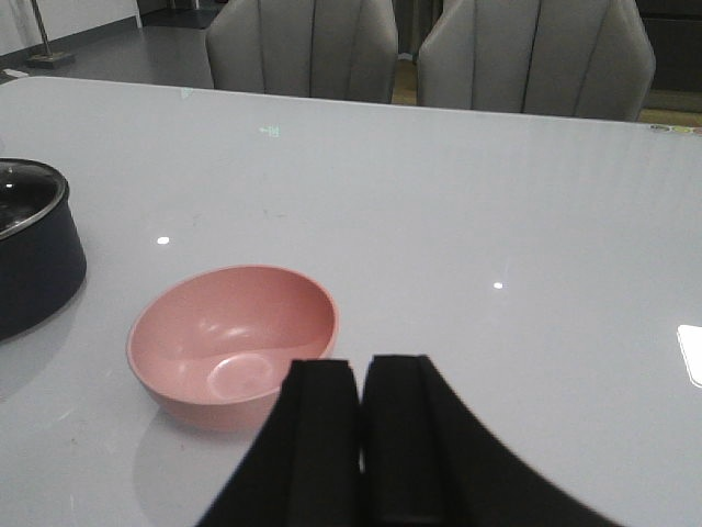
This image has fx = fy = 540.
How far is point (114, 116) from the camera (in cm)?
85.9
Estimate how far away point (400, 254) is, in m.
0.529
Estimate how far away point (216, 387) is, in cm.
37.9
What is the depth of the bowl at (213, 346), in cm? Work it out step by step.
Actual size ~ 13.5 cm
Edge pixels: (162, 407), (295, 271)
Size in pixels = sqrt((295 - 162)**2 + (407 - 271)**2) = 190 px
Distance = focal length * actual size / size in pixels = 540 * 13.5 / 190 = 38.4 cm
